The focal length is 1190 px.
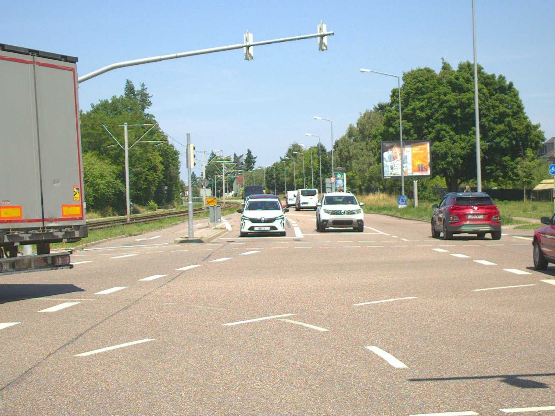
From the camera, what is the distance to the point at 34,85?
57.9ft

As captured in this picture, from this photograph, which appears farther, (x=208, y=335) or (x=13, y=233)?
(x=13, y=233)

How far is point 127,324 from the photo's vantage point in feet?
46.1

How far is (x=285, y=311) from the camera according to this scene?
15.5 m

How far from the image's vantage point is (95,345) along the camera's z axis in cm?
1210

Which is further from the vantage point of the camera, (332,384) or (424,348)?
(424,348)

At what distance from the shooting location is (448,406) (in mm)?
8523

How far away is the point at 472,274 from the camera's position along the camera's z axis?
72.6 feet

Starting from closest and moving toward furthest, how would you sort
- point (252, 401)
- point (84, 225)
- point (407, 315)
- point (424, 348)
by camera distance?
point (252, 401) < point (424, 348) < point (407, 315) < point (84, 225)

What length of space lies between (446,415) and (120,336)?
5.48 metres

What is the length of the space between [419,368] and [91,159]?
9746 millimetres

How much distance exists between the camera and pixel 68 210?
59.6ft

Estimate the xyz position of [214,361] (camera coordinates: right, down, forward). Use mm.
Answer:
(-575, 1403, 10900)

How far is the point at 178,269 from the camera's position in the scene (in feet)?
81.0

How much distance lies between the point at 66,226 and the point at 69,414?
10.1 meters

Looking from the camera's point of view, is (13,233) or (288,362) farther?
(13,233)

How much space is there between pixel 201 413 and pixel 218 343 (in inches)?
152

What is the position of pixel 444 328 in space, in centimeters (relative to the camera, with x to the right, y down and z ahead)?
(188, 134, 1335)

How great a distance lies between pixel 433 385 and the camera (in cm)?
937

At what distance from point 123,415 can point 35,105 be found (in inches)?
400

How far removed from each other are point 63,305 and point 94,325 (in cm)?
328

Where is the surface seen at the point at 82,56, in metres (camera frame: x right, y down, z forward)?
(-3.07, -2.37, 18.61)

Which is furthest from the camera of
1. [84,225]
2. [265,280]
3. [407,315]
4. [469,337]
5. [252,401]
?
[265,280]
